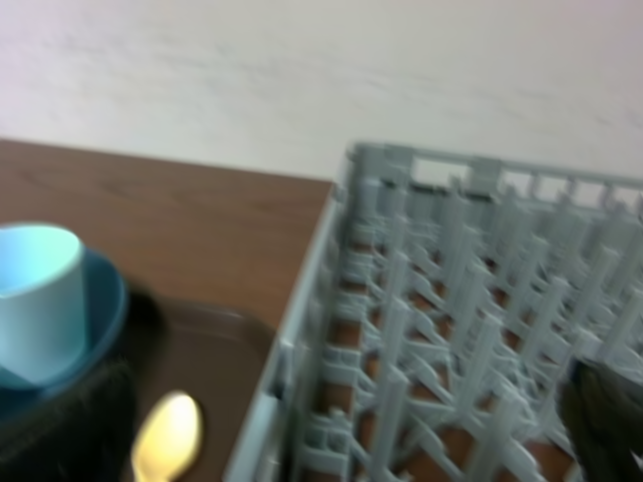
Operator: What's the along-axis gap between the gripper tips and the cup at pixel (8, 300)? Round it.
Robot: 12cm
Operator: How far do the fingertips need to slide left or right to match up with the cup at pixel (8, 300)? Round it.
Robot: left by 17cm
